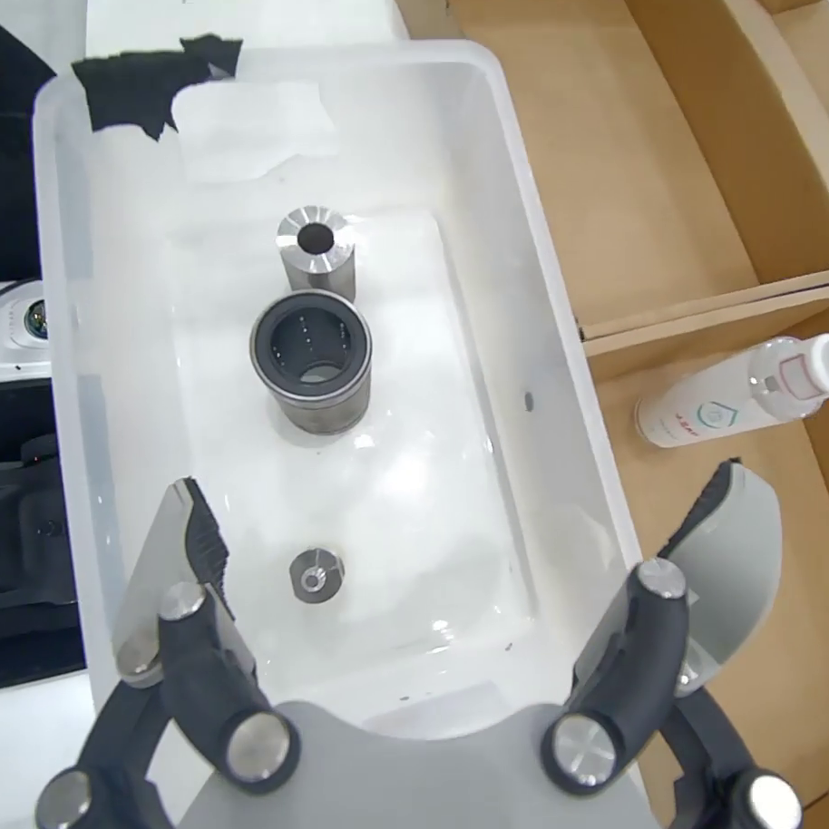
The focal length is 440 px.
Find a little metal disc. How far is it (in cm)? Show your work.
Position in the image: (313, 575)
Endpoints: (311, 549), (324, 601)
Apparent size = sqrt((324 - 311)^2 + (601 - 549)^2) = 54 px
Physical size ≈ 2.4 cm
Depth = focal length * physical size / apparent size = 440 * 2.4 / 54 = 19.6 cm
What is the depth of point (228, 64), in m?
0.171
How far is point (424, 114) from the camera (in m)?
0.217
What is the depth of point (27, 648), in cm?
47.4
